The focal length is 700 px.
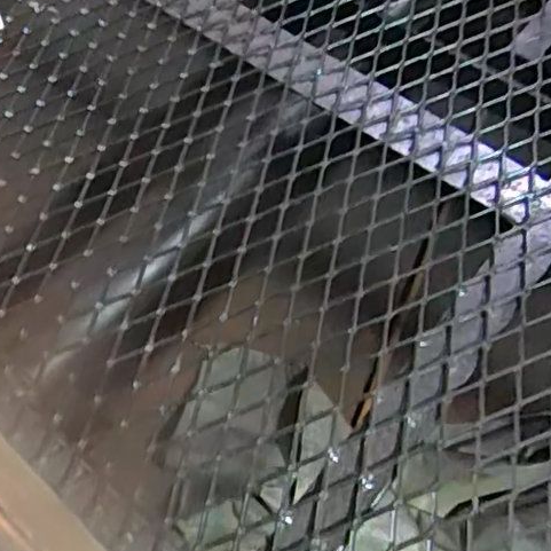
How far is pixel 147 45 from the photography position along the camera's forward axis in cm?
63.3

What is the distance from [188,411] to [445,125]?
310 mm

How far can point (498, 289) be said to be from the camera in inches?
19.94

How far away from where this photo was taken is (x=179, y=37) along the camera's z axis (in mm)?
639

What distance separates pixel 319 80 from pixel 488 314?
0.245 metres

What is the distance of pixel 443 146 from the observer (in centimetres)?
56.8

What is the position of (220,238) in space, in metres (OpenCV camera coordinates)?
(-0.042, -0.028, 0.531)

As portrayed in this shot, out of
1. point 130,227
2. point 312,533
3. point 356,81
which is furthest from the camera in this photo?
point 356,81

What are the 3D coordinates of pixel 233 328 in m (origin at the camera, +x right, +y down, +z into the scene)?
(-0.030, 0.037, 0.499)

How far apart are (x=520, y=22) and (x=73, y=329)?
0.472 meters

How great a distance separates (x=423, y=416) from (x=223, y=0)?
42.4 centimetres

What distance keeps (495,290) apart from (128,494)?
0.287m

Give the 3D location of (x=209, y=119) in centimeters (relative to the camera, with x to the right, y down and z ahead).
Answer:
(-5.6, -13.2, 58.8)

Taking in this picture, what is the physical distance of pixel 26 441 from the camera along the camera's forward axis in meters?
0.468

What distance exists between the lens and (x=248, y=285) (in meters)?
0.512

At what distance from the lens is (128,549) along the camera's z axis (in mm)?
434

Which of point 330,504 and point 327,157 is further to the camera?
point 327,157

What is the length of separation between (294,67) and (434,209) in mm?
177

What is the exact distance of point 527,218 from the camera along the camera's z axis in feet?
1.759

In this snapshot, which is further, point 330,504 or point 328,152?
point 328,152

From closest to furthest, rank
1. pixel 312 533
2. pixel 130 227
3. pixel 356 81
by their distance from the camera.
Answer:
pixel 312 533 → pixel 130 227 → pixel 356 81

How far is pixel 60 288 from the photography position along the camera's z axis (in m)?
0.518

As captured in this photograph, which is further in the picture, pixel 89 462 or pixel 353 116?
pixel 353 116
